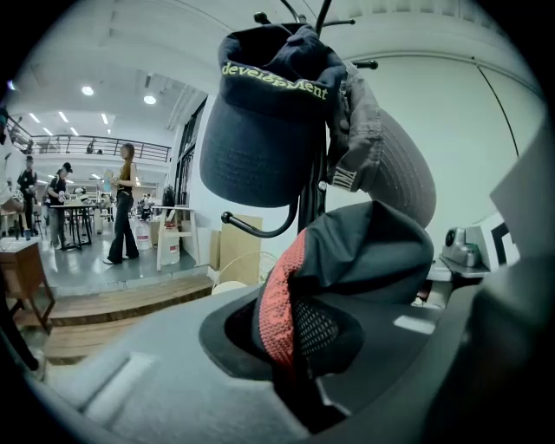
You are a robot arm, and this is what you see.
### Estimate the distance from the camera to the point at (182, 253). Use centimetres. Number only.
177

### Let me know the depth of the point at (175, 145). Use centimetres. Number only.
395

### Report the depth value at the point at (276, 159). Use centimetres. Number only.
10

### Is the point at (181, 195) or is the point at (205, 292) the farther one from the camera?
point at (181, 195)

### does the point at (167, 194) sit further than 820cm away from the lens
(yes/no)
no

### Measure the straight-line distance from the point at (175, 145) to the point at (181, 195). Use centimetres. Number only.
241

